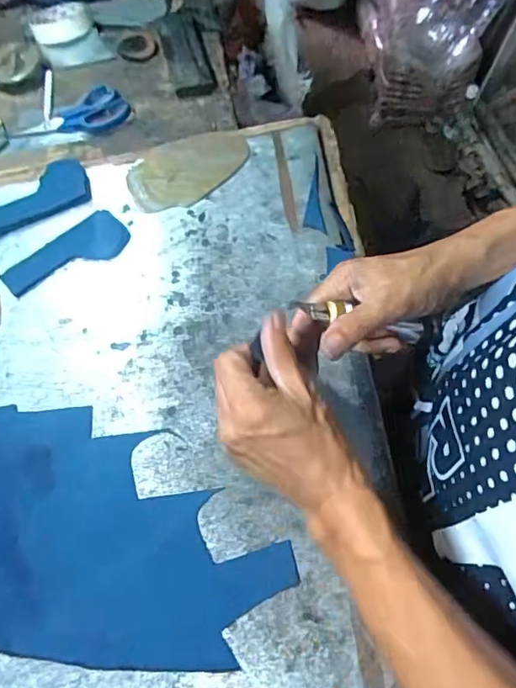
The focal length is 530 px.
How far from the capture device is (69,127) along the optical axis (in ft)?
2.336

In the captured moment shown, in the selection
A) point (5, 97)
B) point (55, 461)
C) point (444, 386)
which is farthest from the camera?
point (5, 97)

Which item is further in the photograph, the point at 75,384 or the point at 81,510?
the point at 75,384

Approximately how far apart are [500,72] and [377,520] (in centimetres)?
175.8

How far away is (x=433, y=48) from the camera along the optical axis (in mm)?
1599

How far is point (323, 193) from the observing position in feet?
1.926

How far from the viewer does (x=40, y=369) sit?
55.6 centimetres

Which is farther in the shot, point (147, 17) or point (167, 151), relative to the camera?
point (147, 17)

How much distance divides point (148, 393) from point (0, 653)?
0.246 meters

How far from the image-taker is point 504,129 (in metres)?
1.653

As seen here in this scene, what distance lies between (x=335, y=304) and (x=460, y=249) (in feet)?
0.331

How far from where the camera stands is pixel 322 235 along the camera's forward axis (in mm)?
567

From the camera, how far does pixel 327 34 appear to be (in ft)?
6.733

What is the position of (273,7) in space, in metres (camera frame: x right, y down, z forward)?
(0.034, -0.666, 1.056)

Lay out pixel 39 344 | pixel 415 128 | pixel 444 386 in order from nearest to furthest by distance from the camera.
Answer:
1. pixel 444 386
2. pixel 39 344
3. pixel 415 128

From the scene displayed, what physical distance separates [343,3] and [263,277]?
1962 millimetres

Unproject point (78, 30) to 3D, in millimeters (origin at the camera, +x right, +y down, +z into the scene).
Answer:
(-257, -454, 795)

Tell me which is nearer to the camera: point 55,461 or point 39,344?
point 55,461

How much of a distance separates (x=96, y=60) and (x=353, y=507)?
749 millimetres

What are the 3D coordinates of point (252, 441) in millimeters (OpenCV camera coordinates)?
(-3, 61, 331)

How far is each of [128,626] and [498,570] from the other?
30.0cm

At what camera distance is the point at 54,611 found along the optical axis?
454 millimetres

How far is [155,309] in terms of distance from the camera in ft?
1.864
